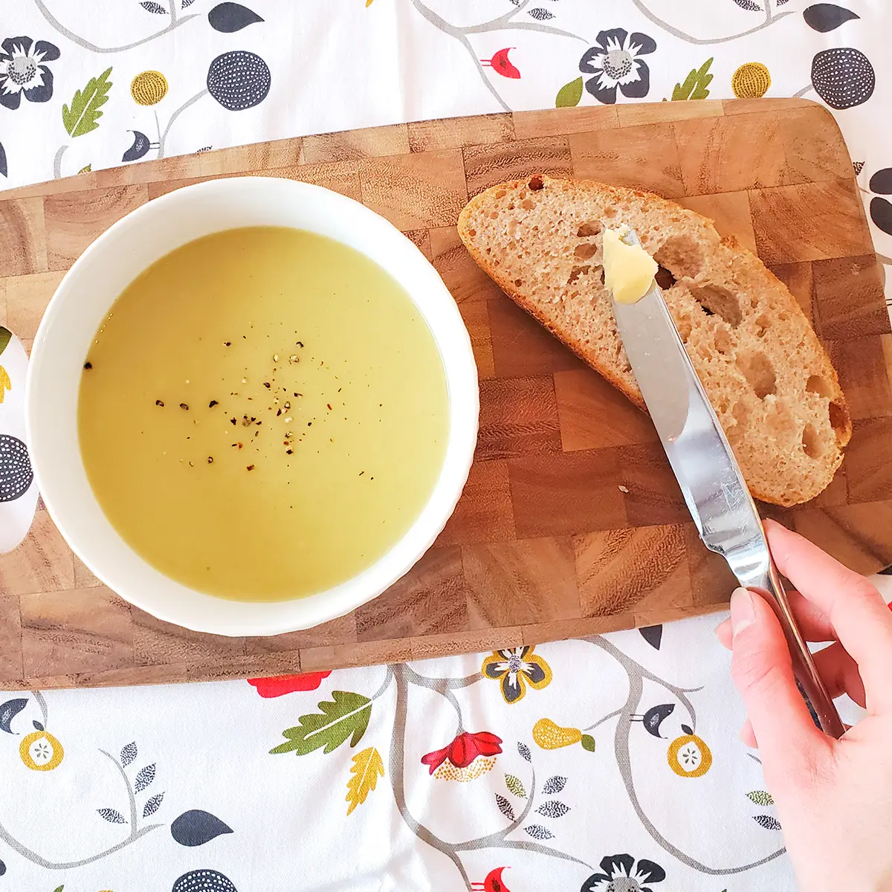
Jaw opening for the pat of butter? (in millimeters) About 18 mm.
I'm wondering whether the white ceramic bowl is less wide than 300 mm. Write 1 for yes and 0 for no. 1
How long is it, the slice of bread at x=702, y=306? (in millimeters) About 159 mm.
